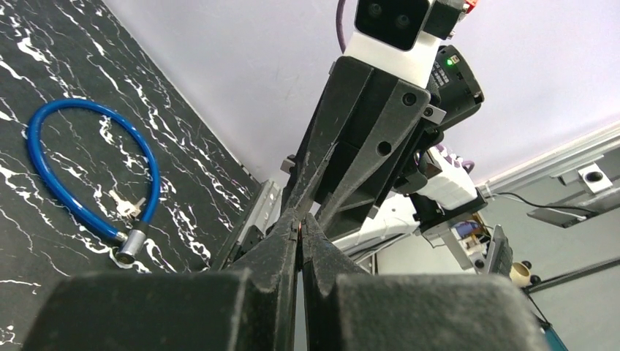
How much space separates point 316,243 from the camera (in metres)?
0.099

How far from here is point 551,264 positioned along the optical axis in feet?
8.496

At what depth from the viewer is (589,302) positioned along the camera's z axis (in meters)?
2.250

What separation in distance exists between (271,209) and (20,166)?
1.603ft

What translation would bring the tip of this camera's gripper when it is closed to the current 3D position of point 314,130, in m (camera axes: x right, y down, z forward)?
(0.008, -0.045, 0.034)

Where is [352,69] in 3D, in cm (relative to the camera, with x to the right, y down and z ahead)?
(2.8, -6.5, 18.7)

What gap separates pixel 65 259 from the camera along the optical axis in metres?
0.356

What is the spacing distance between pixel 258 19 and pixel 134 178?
0.399m

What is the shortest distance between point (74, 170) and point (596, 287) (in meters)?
3.194

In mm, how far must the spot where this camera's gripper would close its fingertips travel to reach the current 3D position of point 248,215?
555

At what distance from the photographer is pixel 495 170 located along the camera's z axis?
2.416 ft

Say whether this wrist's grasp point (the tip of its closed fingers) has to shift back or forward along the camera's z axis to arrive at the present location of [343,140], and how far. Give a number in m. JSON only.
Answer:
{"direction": "forward", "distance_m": 0.041}

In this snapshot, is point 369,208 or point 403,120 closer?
point 403,120

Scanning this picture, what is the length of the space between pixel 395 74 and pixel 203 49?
0.611 m

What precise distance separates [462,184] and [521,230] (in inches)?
125.18

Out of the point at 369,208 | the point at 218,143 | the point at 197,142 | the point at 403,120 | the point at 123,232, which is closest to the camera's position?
the point at 403,120

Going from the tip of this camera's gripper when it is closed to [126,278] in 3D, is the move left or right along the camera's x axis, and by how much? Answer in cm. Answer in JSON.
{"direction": "left", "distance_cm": 1.7}

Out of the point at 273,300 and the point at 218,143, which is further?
the point at 218,143

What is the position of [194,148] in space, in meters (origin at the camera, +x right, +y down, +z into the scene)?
(-0.227, -0.063, 0.650)

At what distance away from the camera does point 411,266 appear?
3221 mm

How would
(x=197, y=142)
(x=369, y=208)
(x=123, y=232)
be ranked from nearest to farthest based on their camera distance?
1. (x=369, y=208)
2. (x=123, y=232)
3. (x=197, y=142)

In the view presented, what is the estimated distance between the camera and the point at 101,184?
1.443ft

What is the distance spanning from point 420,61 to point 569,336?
9.469 ft

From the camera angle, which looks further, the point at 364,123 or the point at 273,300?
the point at 364,123

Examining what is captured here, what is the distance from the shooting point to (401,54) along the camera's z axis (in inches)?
7.61

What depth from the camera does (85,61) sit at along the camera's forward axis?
0.523 meters

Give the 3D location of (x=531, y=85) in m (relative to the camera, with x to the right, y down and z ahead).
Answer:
(0.463, -0.188, 0.635)
